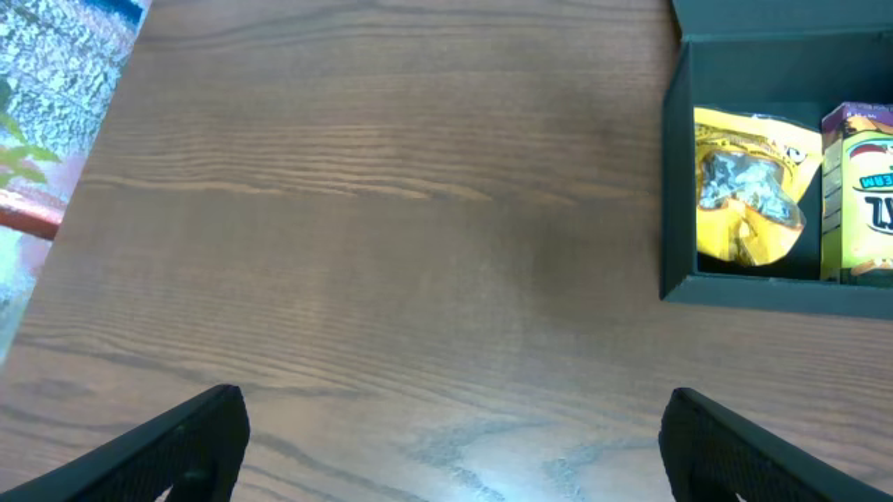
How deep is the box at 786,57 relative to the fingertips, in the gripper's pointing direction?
0.287 metres
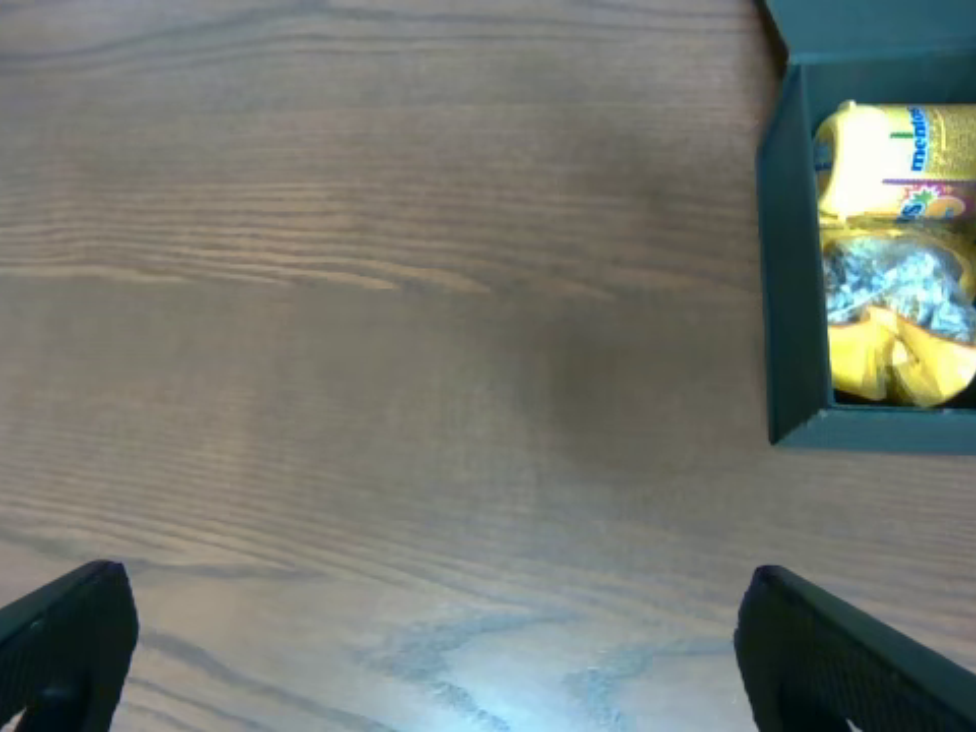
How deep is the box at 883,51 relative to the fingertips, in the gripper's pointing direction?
0.282 metres
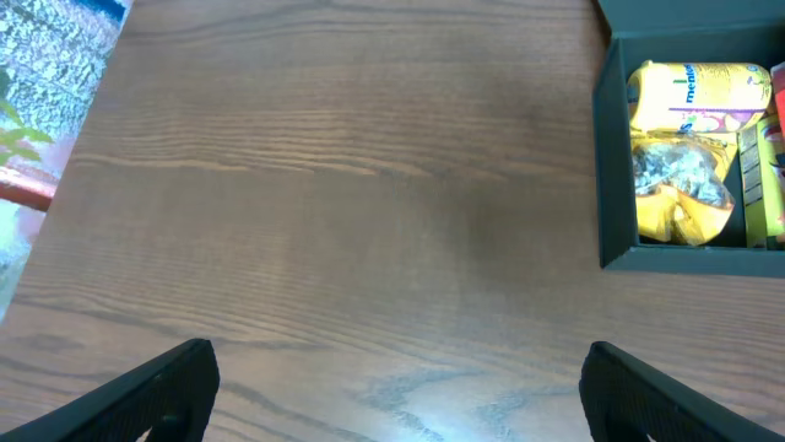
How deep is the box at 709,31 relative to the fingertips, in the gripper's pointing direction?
0.276 metres
